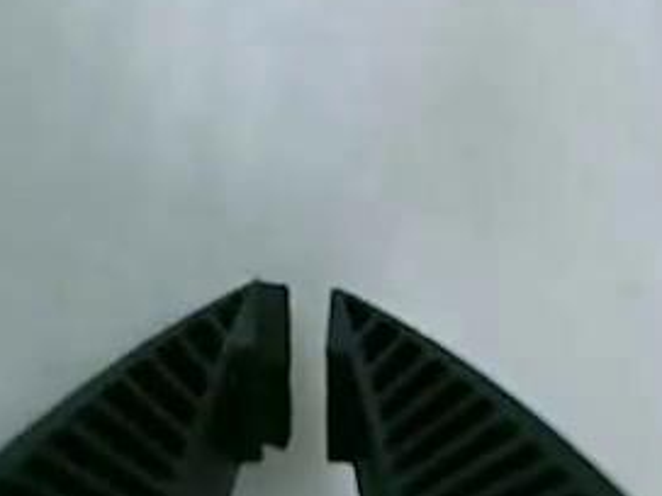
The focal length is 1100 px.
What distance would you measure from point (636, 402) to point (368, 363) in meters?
0.036

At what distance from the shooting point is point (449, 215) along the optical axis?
5.23 inches

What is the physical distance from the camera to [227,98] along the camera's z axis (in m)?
0.136

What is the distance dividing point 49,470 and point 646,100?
3.06 inches

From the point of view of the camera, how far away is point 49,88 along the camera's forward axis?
0.139m

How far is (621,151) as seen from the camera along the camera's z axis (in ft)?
0.424

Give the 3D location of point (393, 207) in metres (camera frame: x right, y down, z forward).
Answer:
(0.008, -0.005, 0.134)

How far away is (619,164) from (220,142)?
0.160ft

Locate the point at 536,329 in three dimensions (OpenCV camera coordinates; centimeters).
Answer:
(2.5, 1.0, 13.2)

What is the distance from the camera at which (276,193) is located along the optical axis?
0.446 feet

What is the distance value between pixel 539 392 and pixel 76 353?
0.190 feet

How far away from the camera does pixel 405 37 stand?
0.434 feet

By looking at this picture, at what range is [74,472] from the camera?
0.322 ft

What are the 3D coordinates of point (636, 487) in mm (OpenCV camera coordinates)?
(36, 28, 131)

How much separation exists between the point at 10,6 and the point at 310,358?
0.059 meters

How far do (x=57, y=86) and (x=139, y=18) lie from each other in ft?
0.045

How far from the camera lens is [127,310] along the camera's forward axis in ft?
0.458

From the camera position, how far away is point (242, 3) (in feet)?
0.443
